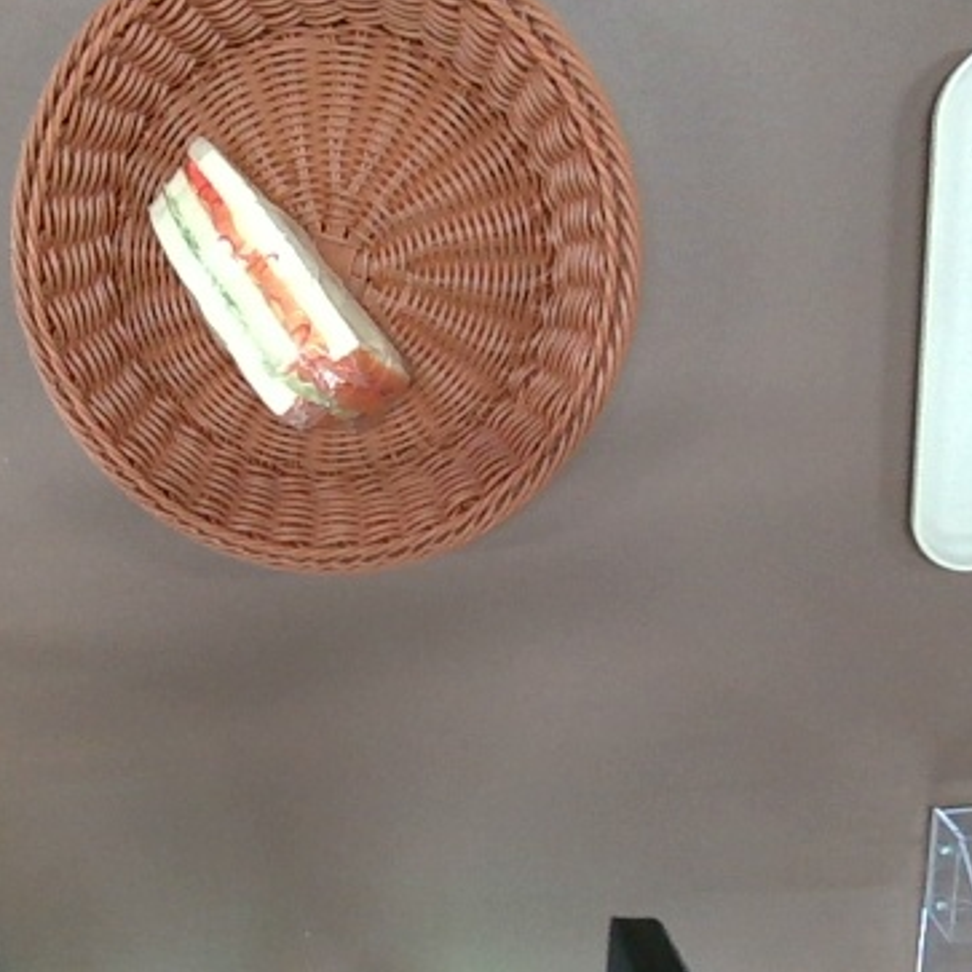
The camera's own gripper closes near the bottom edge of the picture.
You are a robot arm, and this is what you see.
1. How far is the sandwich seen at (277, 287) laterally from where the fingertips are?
left 3.3 centimeters
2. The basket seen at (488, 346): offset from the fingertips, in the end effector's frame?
right 6.6 centimeters / up 11.9 centimeters / forward 39.3 centimeters
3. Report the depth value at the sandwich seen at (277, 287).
43.9 centimeters
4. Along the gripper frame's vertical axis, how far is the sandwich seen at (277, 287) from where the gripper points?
up 13.7 centimeters
